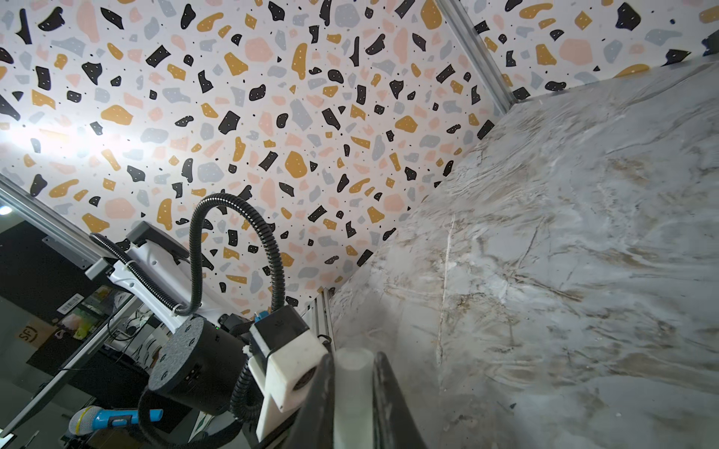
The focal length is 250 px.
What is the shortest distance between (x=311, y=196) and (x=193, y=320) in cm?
49.7

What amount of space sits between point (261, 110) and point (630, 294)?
71.8cm

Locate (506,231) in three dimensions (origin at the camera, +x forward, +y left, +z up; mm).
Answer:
(401, -243, -14)

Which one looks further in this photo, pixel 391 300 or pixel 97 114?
pixel 97 114

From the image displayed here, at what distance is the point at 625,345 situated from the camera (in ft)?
0.725

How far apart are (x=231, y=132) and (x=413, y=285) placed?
1.829 feet

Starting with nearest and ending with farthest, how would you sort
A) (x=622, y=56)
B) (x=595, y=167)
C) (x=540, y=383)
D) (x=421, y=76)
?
(x=540, y=383), (x=595, y=167), (x=622, y=56), (x=421, y=76)

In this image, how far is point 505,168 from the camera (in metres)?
0.511

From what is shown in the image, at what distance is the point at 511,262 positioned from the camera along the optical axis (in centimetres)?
36.0

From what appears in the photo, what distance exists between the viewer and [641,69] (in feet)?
1.463

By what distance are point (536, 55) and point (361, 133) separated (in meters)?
0.430

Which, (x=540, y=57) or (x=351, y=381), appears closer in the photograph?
(x=351, y=381)

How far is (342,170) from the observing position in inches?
27.60

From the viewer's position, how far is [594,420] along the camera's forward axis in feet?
0.675

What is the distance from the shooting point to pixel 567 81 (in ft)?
1.836

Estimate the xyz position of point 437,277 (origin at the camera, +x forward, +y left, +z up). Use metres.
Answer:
(0.447, -0.148, -0.092)

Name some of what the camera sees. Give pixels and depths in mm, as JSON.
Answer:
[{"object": "cloudy whitish pen cap", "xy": [353, 382], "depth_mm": 77}]

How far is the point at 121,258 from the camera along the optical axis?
34.0cm
